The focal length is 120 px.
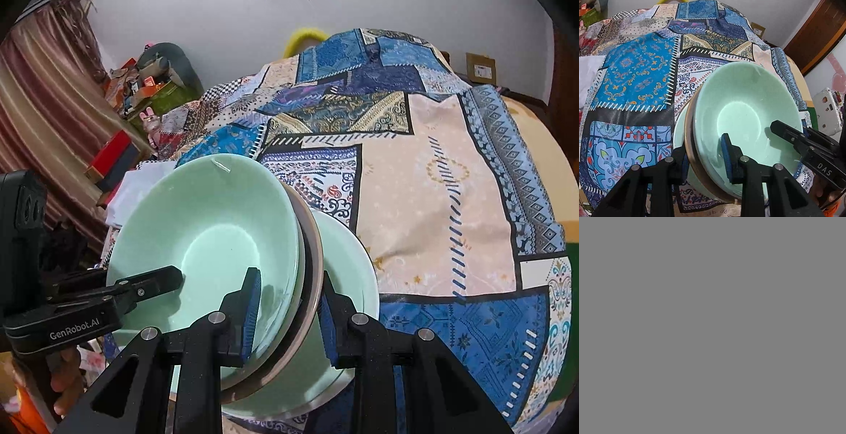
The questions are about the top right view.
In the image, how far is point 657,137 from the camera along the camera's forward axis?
17.3cm

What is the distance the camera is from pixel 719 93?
0.417ft

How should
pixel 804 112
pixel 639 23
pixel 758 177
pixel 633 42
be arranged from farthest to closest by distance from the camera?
pixel 639 23
pixel 804 112
pixel 633 42
pixel 758 177

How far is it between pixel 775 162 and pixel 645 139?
7.97 inches

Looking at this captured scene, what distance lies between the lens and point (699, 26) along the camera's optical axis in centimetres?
36.8

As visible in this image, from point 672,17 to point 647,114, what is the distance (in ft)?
2.00

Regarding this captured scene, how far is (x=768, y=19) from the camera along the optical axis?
1.28 m

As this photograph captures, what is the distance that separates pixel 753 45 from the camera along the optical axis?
1.145 ft

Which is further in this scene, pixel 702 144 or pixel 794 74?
pixel 794 74

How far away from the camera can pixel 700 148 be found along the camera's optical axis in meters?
0.08

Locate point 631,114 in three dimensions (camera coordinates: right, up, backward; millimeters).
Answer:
(-146, -12, -172)

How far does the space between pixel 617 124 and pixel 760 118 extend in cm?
24.0

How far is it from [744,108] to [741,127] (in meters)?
0.03

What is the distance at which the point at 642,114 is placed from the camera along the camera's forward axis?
17.9 cm

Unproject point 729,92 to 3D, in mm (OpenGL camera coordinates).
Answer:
(21, 19, -139)

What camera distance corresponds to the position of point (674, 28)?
1.044ft

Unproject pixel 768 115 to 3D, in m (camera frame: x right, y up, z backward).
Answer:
(0.083, -0.011, -0.155)

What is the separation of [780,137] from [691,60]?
24.5cm

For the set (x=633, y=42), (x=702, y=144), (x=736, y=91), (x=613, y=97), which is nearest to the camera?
(x=702, y=144)

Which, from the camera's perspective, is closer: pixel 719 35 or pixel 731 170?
pixel 731 170

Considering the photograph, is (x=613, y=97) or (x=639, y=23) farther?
(x=639, y=23)

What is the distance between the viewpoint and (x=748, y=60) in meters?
0.32

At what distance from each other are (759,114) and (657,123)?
164mm
